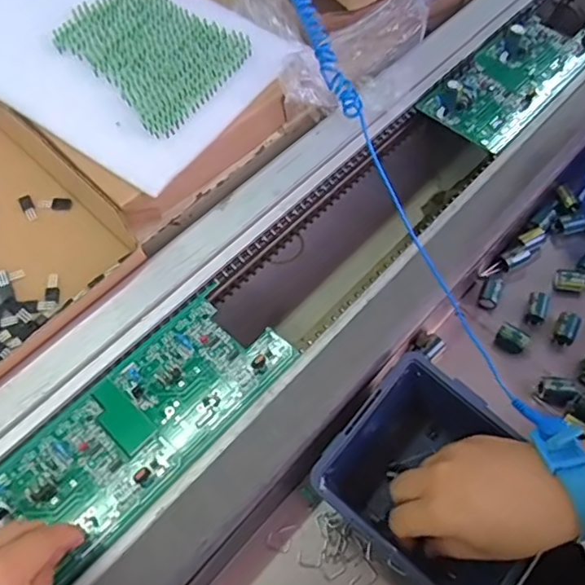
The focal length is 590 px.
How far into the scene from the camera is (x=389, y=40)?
1.793ft

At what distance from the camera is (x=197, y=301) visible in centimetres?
48.3

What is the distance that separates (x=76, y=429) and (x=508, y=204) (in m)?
0.391

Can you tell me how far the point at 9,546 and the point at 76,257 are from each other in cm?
24.0

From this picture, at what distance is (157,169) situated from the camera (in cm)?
51.0

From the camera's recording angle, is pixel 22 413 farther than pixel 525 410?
Yes

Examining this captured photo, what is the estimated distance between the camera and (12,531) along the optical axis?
1.183ft

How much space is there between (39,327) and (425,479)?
0.310 metres

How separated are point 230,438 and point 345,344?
4.25 inches

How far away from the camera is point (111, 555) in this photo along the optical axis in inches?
15.02

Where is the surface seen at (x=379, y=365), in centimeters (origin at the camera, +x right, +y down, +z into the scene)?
(6.5, 5.4, 44.2)

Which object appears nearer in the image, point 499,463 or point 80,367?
point 499,463

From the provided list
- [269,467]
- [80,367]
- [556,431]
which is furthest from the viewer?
[80,367]

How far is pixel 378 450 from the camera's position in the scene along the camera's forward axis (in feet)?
1.490

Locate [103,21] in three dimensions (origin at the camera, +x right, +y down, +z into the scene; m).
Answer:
(-0.184, -0.265, 0.573)

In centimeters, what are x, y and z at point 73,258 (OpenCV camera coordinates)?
(-18.3, -2.9, 50.5)

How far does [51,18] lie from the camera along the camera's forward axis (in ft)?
1.852

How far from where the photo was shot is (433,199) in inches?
25.43

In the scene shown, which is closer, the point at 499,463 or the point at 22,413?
the point at 499,463

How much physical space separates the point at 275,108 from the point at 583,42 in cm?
34.8

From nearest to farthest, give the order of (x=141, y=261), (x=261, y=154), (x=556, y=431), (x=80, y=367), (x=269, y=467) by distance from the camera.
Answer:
(x=556, y=431), (x=269, y=467), (x=80, y=367), (x=141, y=261), (x=261, y=154)

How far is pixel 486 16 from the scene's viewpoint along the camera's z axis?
0.686 metres

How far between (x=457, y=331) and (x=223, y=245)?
21.6cm
